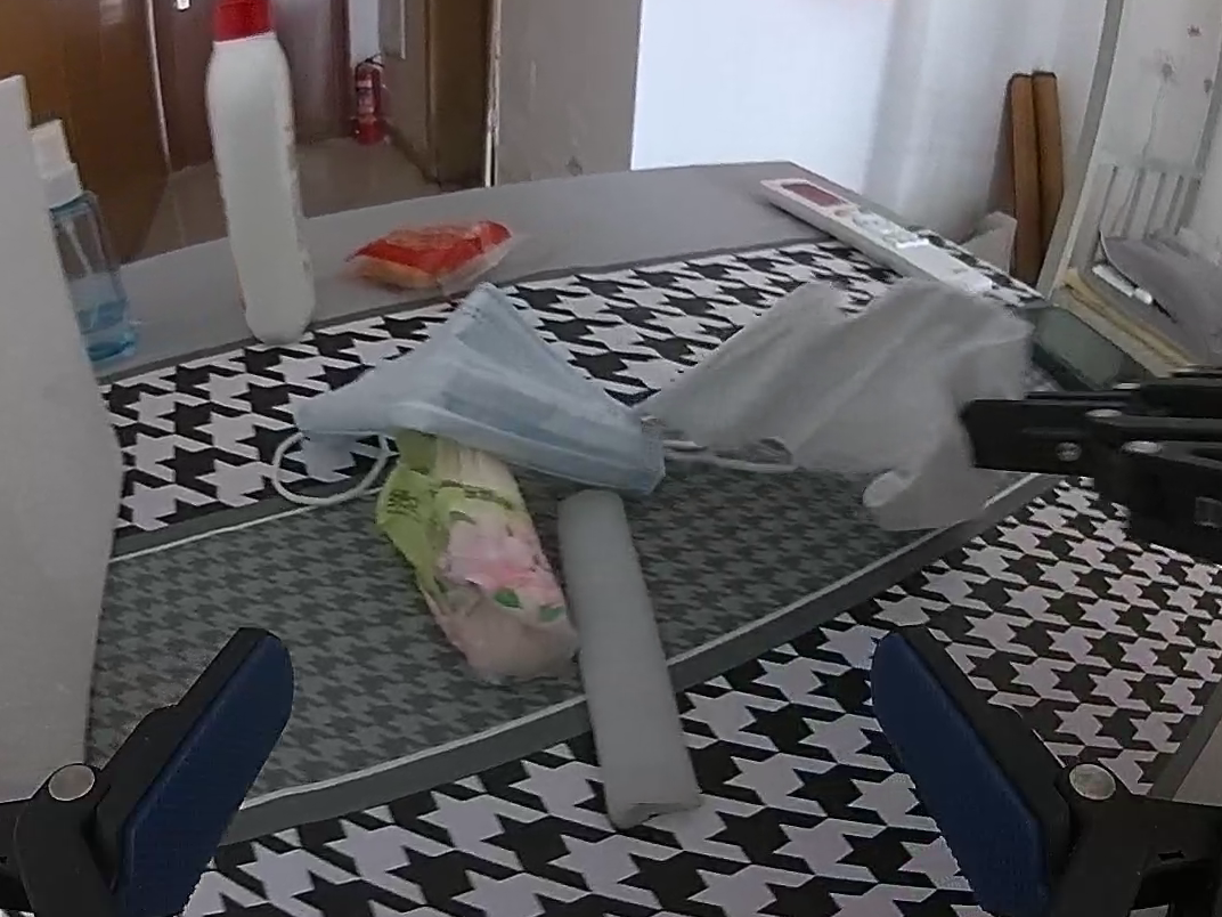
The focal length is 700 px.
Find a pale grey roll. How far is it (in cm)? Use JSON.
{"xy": [646, 773], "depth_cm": 15.5}
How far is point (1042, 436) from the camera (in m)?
0.15
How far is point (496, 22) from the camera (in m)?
1.80
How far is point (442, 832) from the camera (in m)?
0.15
